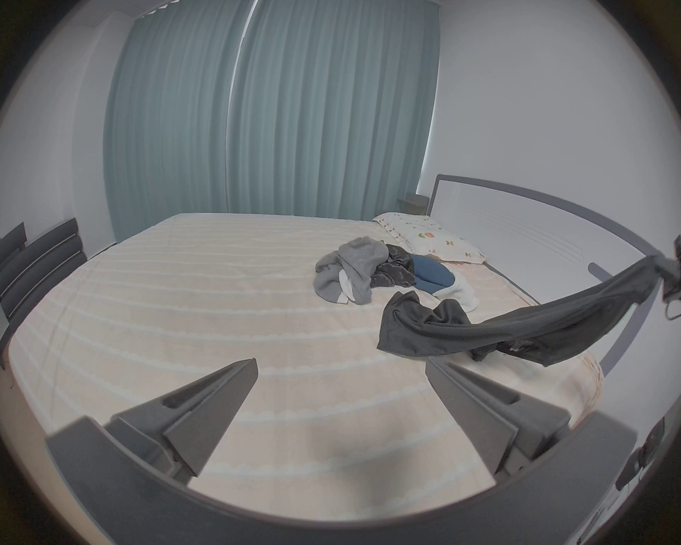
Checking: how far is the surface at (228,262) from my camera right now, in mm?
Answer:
The surface at (228,262) sits about 565 millimetres away.
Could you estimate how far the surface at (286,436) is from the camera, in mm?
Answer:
About 192 millimetres.
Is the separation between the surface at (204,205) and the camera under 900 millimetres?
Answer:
No.
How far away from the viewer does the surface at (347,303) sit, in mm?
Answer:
Around 465 millimetres.
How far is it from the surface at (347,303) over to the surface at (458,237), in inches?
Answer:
They're about 31 inches apart.
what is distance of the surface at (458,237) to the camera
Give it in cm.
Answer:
Estimated at 87 centimetres.
